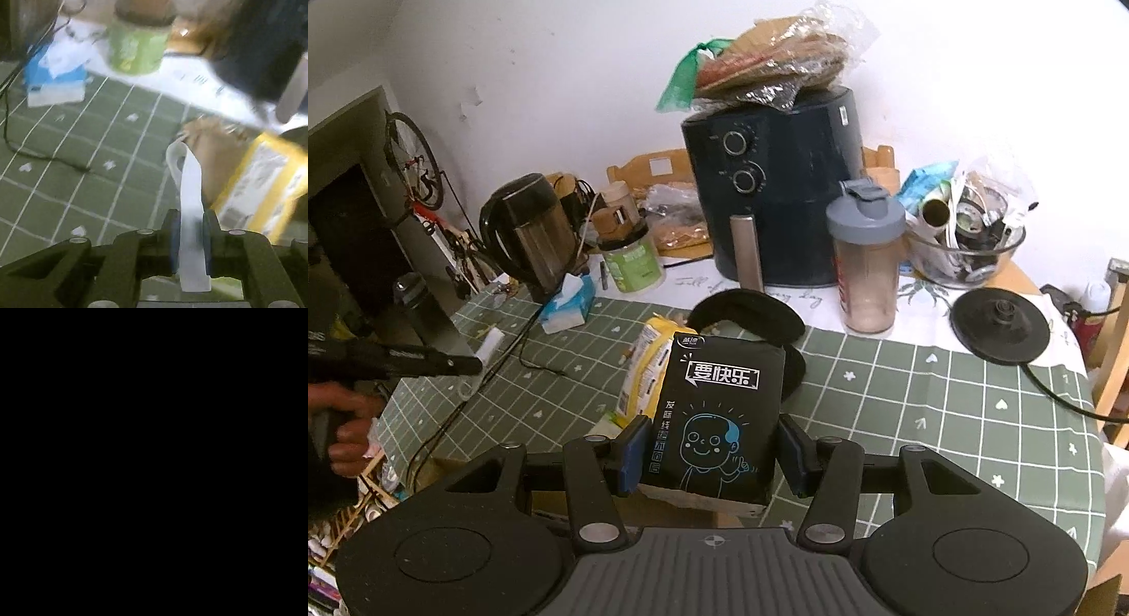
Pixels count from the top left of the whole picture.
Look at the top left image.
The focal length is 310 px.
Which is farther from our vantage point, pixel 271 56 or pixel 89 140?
pixel 271 56

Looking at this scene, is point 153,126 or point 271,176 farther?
point 153,126

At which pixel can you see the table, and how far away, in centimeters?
[30,186], 34.4 centimeters

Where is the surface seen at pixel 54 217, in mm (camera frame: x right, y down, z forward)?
(-114, 70, 326)

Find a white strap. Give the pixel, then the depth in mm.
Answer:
(189,198), 134 mm

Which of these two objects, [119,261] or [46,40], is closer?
[119,261]

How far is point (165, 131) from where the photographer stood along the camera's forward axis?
1.455ft

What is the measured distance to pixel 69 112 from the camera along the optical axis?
1.409 ft

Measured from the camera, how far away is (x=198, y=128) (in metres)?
0.431

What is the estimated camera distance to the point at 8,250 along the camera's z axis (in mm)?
289

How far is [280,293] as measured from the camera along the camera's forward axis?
6.2cm

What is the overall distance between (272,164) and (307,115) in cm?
28.7

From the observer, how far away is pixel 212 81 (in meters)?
0.552

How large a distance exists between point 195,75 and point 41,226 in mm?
382

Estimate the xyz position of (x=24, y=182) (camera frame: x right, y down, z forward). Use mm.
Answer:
(-157, 34, 345)

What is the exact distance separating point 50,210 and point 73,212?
0.089 ft

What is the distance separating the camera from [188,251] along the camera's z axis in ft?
0.395

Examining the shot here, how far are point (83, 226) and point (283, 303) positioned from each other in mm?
293

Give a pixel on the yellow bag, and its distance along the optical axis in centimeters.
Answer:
(271, 186), 31.2 centimeters

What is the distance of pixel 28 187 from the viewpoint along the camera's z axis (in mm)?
341
